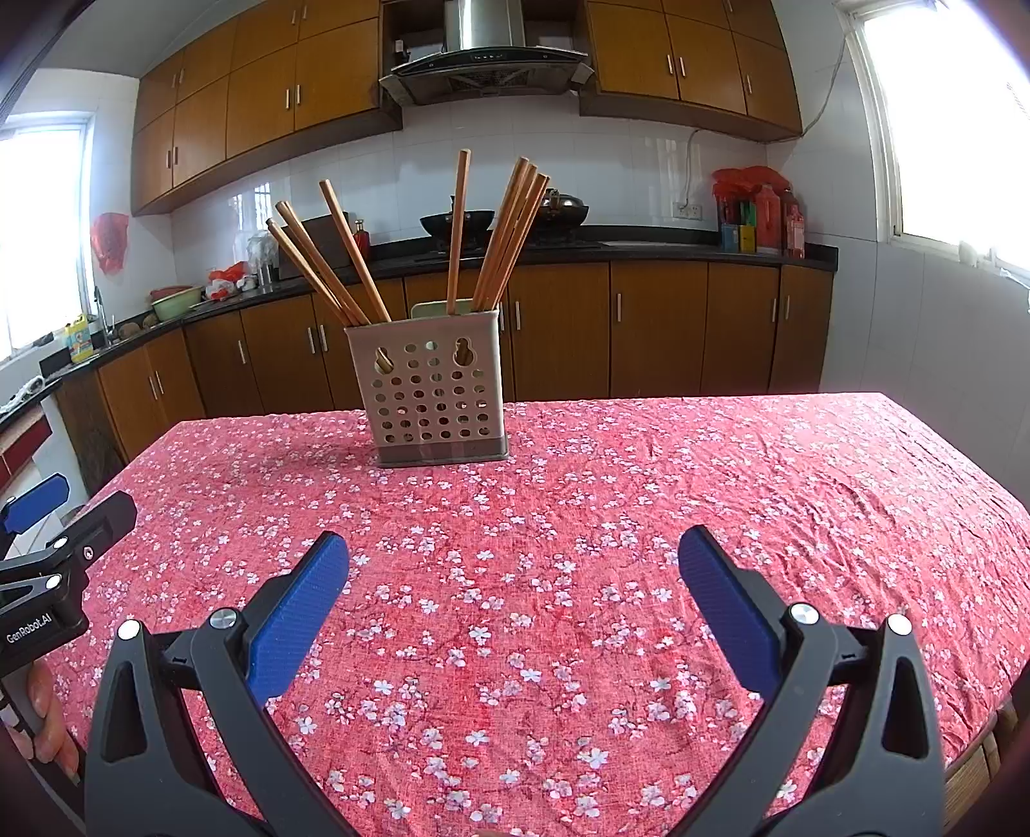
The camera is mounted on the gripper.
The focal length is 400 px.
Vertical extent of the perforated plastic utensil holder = 13.2cm
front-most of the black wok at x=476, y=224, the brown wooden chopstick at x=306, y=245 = The brown wooden chopstick
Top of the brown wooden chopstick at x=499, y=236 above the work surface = 25.0cm
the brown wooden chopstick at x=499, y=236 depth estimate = 26.5cm
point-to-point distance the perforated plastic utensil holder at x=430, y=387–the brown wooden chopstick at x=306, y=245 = 16.1cm
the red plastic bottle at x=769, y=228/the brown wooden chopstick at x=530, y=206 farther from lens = The red plastic bottle
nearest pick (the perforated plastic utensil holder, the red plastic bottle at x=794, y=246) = The perforated plastic utensil holder
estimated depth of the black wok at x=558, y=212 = 141.9cm
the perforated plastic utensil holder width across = 12.6cm
